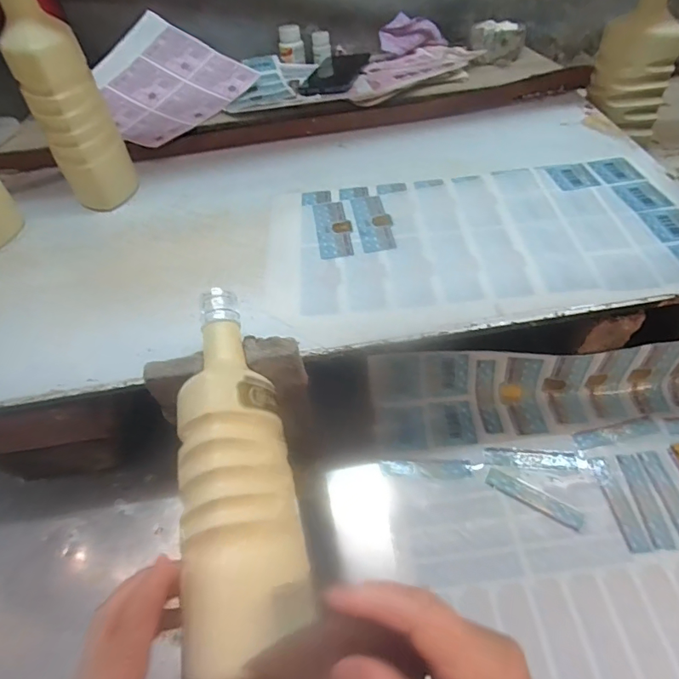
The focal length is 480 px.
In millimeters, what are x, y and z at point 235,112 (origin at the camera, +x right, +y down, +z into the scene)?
(-145, -316, 669)

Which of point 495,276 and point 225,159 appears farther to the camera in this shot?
point 225,159

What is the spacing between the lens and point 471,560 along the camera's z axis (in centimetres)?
40.9

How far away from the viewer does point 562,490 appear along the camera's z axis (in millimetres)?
438

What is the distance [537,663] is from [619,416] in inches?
9.61

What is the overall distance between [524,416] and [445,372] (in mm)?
92

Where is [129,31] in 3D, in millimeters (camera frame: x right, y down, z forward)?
(-323, -473, 739)

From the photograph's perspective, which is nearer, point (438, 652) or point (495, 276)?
point (438, 652)

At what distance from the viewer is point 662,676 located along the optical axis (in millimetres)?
348

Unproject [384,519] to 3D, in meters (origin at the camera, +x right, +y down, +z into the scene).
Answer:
(0.040, 0.162, 0.434)

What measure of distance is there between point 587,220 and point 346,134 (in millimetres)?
324

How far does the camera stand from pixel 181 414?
0.320 metres

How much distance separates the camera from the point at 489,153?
57.8 centimetres

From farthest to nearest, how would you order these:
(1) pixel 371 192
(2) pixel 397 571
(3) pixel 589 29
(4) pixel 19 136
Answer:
(3) pixel 589 29 > (4) pixel 19 136 > (1) pixel 371 192 > (2) pixel 397 571

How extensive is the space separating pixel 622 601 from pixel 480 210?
371mm

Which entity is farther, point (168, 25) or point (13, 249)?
point (168, 25)

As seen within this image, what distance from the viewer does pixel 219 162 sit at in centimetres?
62.4

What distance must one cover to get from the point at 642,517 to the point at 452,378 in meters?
0.202

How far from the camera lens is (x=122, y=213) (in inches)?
22.77

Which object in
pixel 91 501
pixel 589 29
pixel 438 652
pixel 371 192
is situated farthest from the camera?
pixel 589 29

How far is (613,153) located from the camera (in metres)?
0.552

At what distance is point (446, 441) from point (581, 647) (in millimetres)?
191

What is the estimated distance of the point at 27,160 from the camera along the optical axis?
0.698 meters
